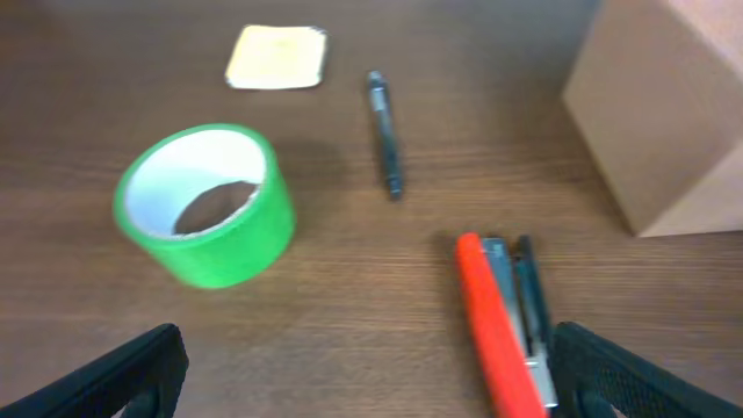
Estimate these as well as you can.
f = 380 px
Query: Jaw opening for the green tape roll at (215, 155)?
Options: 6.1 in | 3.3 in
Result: 3.3 in
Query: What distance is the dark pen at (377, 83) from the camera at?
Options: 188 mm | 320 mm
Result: 320 mm
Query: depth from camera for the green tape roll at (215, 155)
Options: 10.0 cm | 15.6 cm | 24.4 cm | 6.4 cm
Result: 24.4 cm
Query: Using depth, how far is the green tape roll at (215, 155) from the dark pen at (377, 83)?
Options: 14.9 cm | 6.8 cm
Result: 14.9 cm
